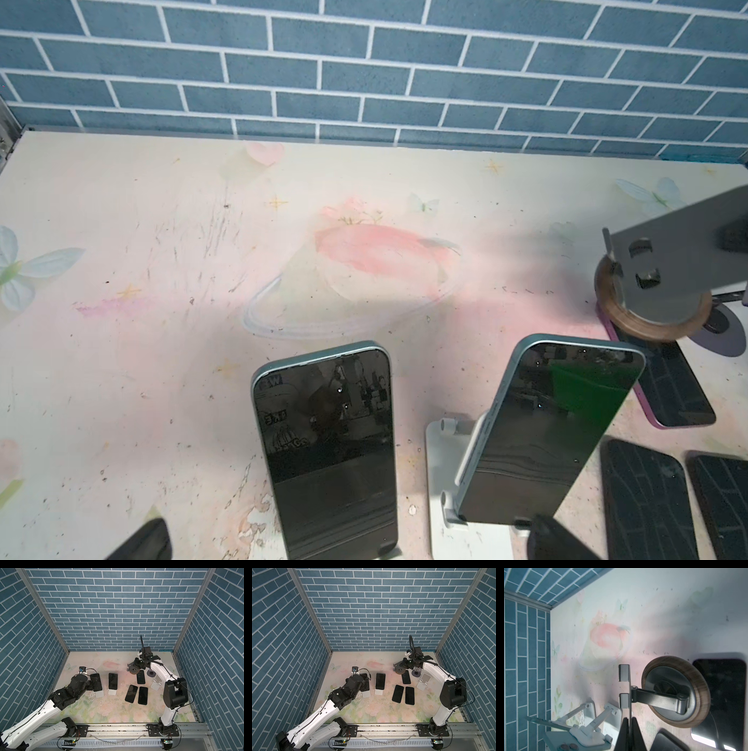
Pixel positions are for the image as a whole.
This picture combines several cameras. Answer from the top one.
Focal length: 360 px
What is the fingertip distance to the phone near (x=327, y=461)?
It's 105 millimetres.

